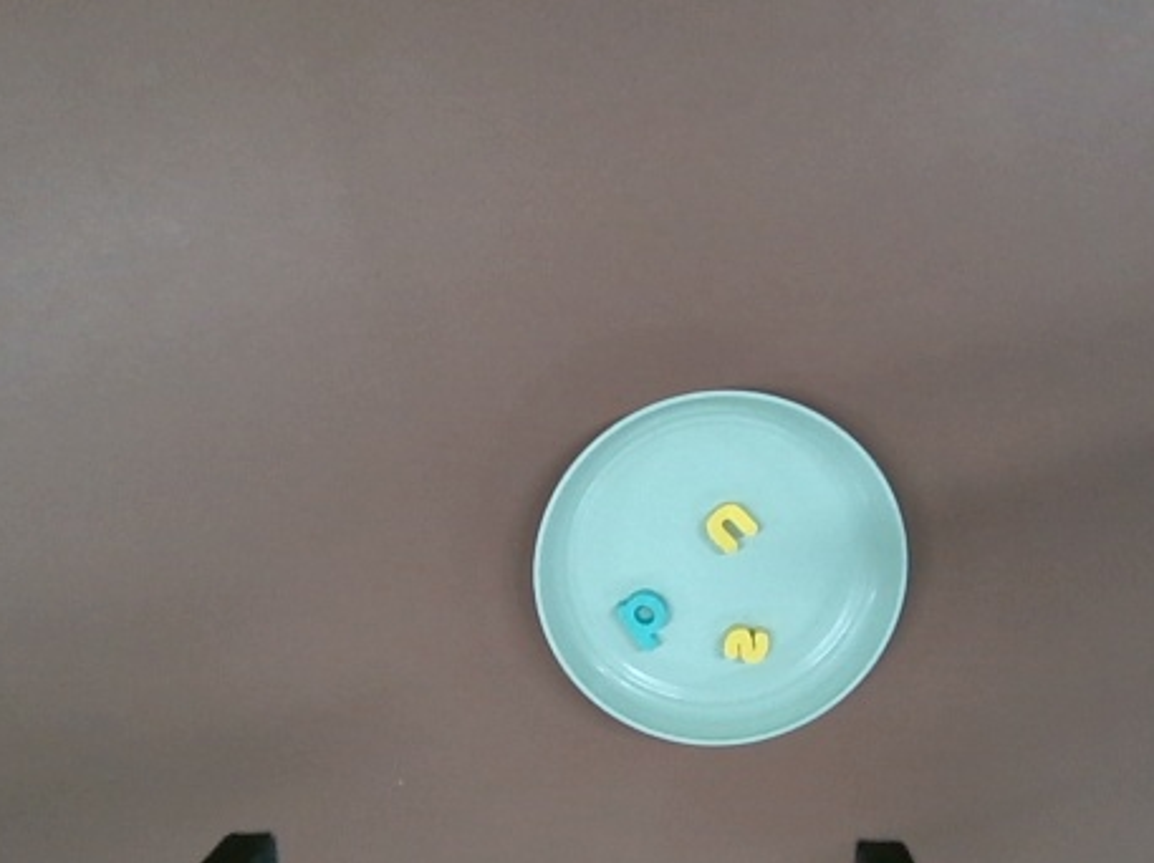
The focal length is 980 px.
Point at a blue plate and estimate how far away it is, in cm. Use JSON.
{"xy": [710, 622], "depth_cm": 54.5}
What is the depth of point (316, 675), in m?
0.552
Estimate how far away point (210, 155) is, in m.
0.479
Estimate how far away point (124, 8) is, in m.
0.461
